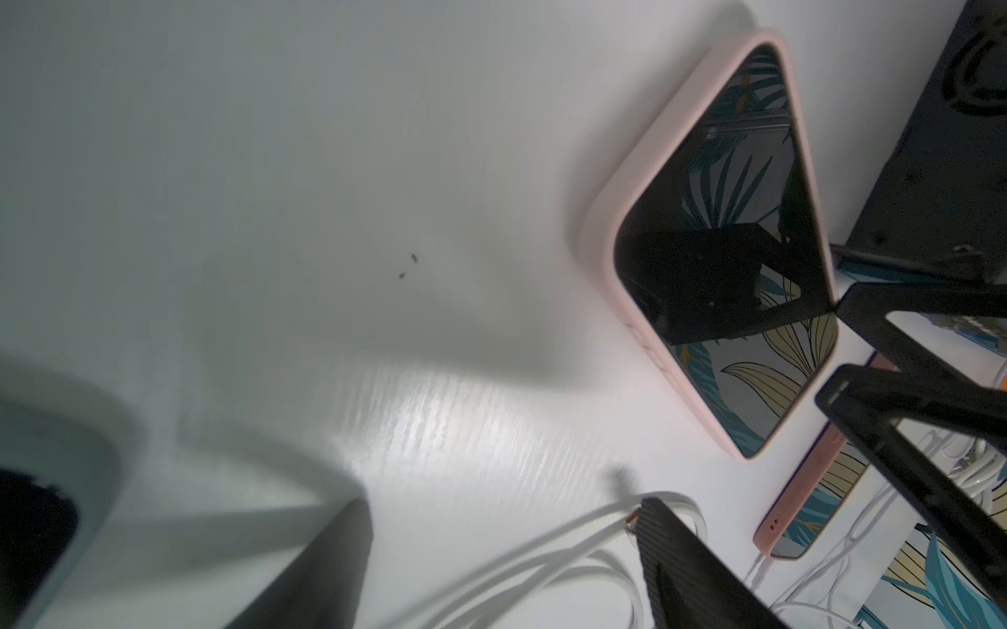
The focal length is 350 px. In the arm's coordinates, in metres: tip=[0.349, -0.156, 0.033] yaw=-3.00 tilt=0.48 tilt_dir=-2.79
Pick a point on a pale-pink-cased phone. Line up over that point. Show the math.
Pale-pink-cased phone: at (721, 62)
Spot straight below the gripper: (480, 471)
Offset right in the image ≈ 0.065 m
Offset up in the image ≈ 0.105 m
Image right, in the arm's axes = (cos(yaw), sin(yaw)) = (cos(-3.00), sin(-3.00)) = (-0.990, -0.141)
Image up, in the arm's axes = (-sin(yaw), cos(yaw)) = (0.141, -0.990)
Move = offset right * image right + offset up * image up = 0.065 * (-0.990, -0.141) + 0.105 * (0.141, -0.990) = (-0.050, -0.113) m
Target = tip + move = (0.349, -0.156) + (-0.050, -0.113) = (0.299, -0.269) m
Length of the move = sqrt((-0.050)^2 + (-0.113)^2) = 0.124 m
Already lined up (within 0.02 m)? 0.124 >= 0.02, so no
